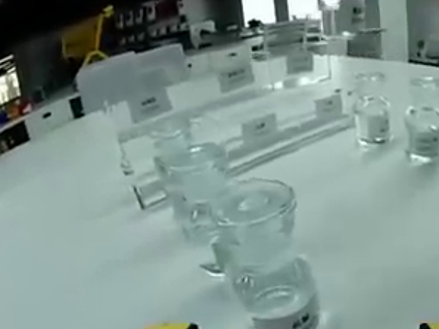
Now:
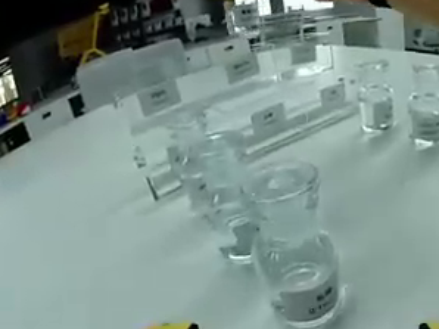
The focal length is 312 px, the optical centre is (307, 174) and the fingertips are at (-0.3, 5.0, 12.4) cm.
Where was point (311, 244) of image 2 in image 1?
[288, 268]
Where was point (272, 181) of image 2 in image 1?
[244, 202]
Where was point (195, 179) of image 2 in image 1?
[178, 191]
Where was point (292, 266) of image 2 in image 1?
[268, 290]
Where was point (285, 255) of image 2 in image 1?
[259, 280]
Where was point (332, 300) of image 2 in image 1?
[310, 326]
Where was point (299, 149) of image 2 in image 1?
[290, 162]
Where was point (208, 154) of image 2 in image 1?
[186, 167]
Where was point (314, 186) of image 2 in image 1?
[288, 209]
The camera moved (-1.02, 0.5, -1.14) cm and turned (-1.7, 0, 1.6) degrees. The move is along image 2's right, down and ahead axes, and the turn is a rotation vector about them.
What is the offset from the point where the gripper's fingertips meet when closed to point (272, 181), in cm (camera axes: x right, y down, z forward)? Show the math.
Same point in image 1: (244, 202)
Lens distortion: small
Corrected for the turn = (244, 202) rotated by (1.7, 0, -1.6) degrees = (245, 194)
Parallax in x = 245 - 272 = -27 px
Pixels from centre = 245 - 307 = -62 px
Depth = (focal length · move right - pixels from centre · move ahead) / parallax = (312 · (-1.02) - (-62) · (-1.14)) / (-27) = (-318.24 - 70.68) / (-27) = -388.92 / (-27) = 14.4 cm
Right of the camera = (x - centre x) · depth / focal length = (272 - 307) · 14.4 / 312 = -1.6 cm
Down from the camera = (y - centre y) · depth / focal length = (181 - 174) · 14.4 / 312 = 0.3 cm
Offset = (right, down, depth) - fingertips = (-1.6, 0.3, 14.4) - (-0.3, 5.0, 12.4) = (-1.3, -4.7, 2.0) cm
Would the fingertips close on that exact spot? no
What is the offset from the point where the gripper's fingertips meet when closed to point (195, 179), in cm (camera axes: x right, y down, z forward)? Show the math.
Same point in image 1: (178, 191)
Lens distortion: too large to triangulate
Depth ≈ 26.5 cm
Right of the camera ≈ -9.9 cm
Down from the camera ≈ 0.4 cm
Offset = (right, down, depth) - fingertips = (-9.9, 0.4, 26.5) - (-0.3, 5.0, 12.4) = (-9.6, -4.6, 14.1) cm
Would the fingertips close on that exact spot? no
